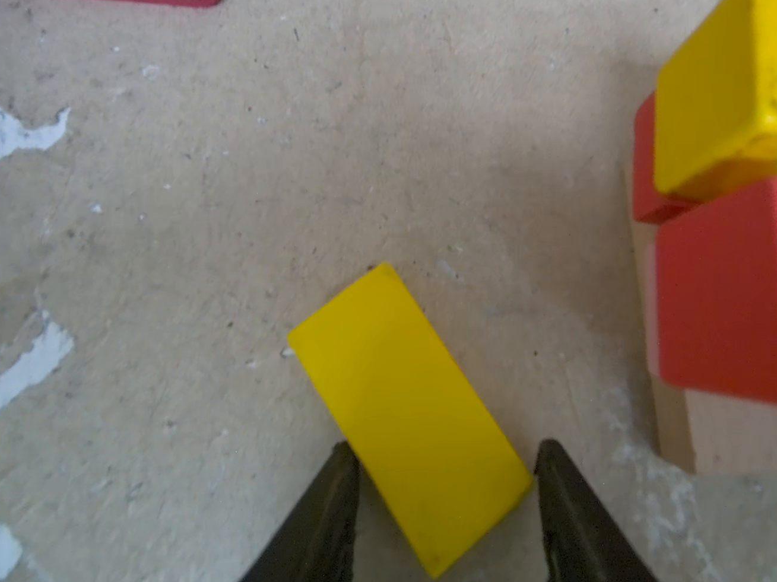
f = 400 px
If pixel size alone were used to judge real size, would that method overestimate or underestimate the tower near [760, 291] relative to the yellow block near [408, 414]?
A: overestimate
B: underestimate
A
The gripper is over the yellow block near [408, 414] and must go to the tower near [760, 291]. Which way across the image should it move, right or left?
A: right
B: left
A
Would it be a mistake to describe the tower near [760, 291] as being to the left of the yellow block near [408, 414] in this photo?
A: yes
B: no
A
